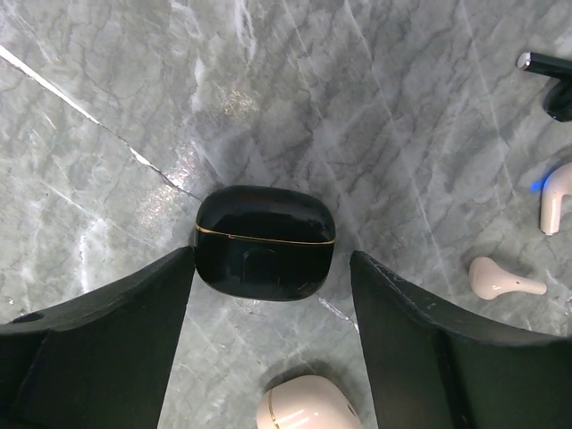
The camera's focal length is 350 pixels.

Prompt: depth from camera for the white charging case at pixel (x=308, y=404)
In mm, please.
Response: 159

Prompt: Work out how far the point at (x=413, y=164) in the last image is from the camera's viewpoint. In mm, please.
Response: 137

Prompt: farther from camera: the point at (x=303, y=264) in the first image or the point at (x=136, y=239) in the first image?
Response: point at (x=136, y=239) in the first image

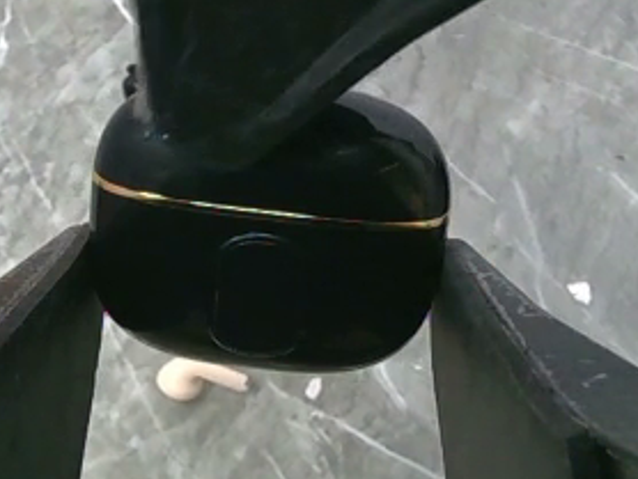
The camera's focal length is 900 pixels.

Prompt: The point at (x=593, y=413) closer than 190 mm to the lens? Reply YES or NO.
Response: YES

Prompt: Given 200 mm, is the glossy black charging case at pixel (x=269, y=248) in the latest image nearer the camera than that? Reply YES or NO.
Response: YES

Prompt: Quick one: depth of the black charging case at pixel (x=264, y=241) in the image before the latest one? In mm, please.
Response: 125

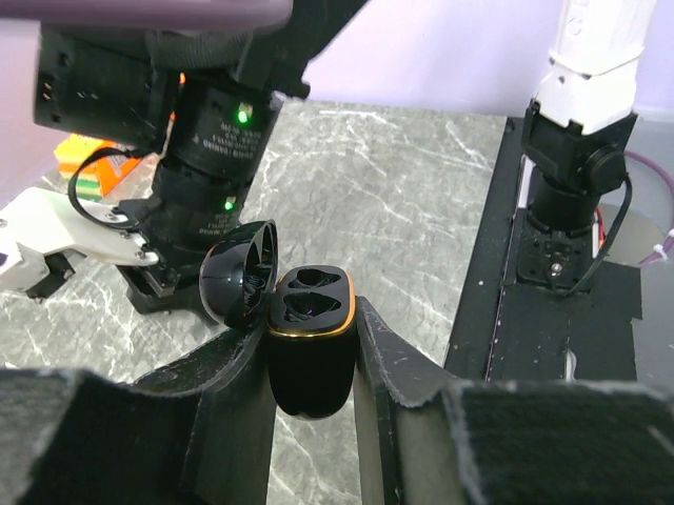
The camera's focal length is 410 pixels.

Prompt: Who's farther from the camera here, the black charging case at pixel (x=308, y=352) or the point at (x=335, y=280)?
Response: point at (x=335, y=280)

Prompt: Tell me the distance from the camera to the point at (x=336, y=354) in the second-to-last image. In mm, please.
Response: 136

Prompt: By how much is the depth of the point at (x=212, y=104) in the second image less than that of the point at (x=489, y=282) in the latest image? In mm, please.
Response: 334

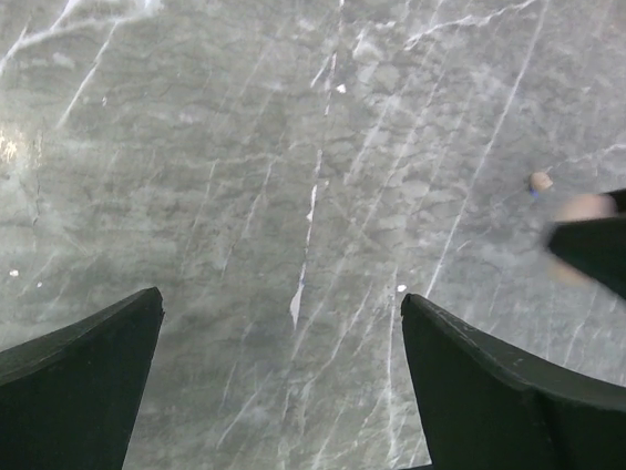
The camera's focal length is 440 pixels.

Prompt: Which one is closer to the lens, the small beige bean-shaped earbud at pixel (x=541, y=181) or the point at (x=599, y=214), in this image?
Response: point at (x=599, y=214)

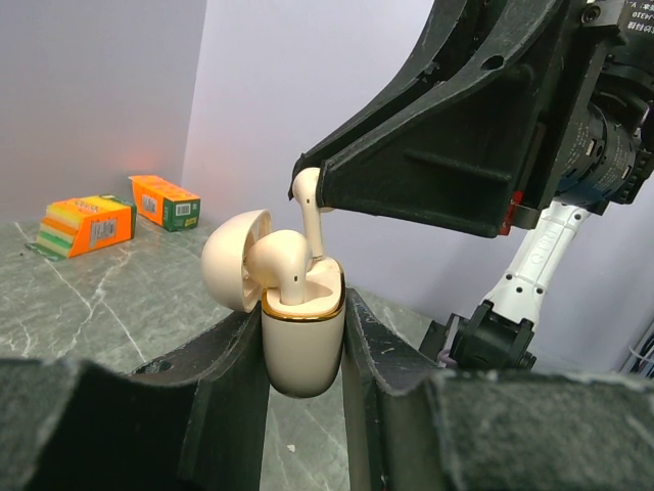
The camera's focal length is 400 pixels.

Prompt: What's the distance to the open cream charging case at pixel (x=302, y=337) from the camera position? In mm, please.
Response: 96

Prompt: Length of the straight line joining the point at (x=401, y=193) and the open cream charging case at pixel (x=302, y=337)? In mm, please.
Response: 73

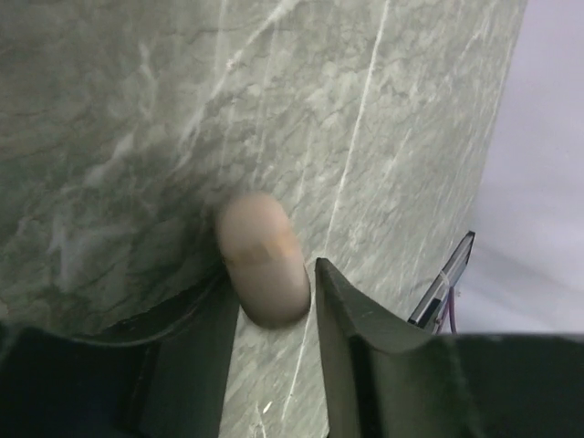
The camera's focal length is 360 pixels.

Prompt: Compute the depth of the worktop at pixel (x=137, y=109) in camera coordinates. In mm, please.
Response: 99

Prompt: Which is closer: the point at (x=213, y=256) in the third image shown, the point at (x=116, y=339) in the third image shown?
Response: point at (x=213, y=256) in the third image shown

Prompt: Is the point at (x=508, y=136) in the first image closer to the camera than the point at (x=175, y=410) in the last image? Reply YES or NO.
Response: NO

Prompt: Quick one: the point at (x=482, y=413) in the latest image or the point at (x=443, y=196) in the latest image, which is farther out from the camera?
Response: point at (x=443, y=196) in the latest image

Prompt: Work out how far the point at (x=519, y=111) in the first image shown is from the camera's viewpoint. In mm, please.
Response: 128

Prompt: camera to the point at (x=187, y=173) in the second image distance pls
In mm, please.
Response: 124

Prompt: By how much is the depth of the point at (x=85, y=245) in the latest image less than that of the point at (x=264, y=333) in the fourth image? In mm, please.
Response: 155

